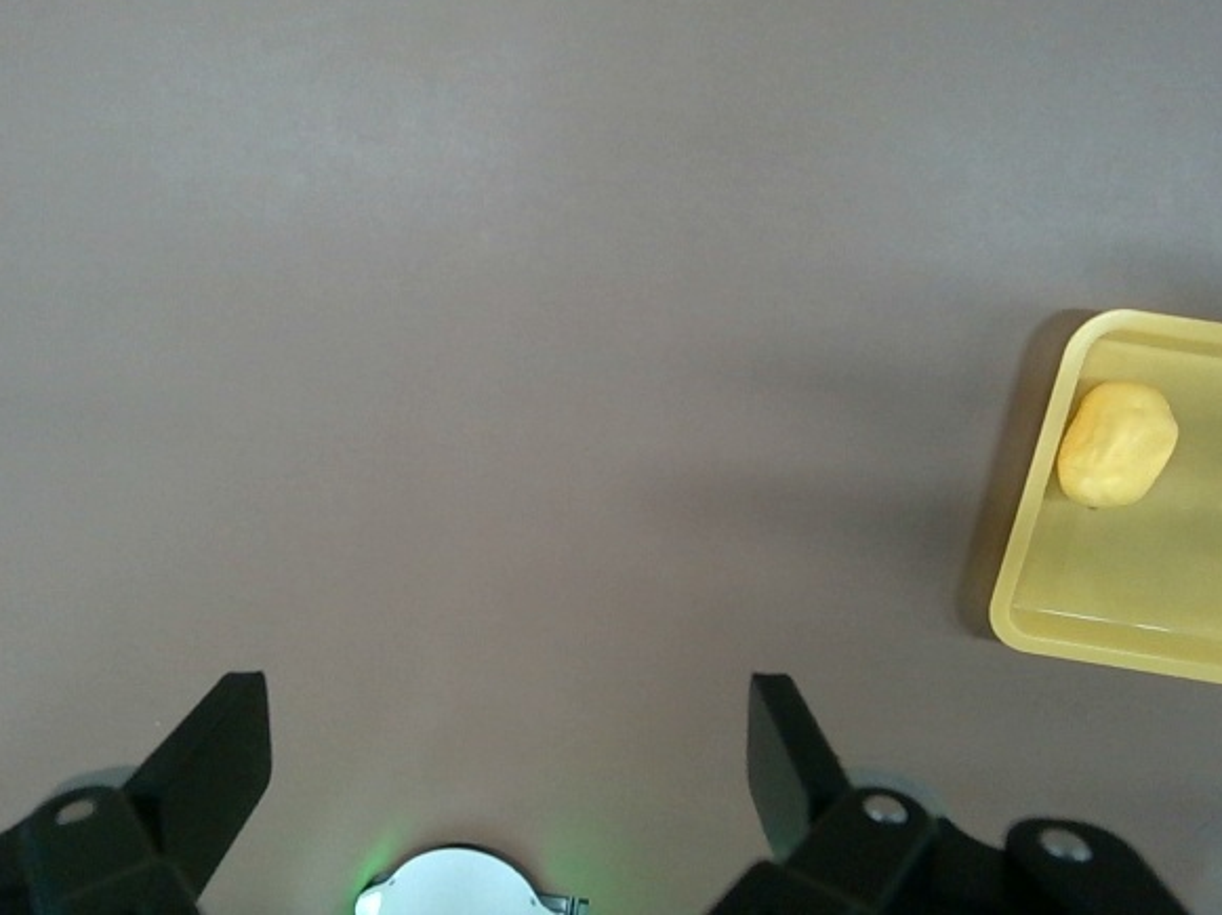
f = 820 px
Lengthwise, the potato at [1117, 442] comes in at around 9.3cm.
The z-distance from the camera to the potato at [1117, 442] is 56.3cm.
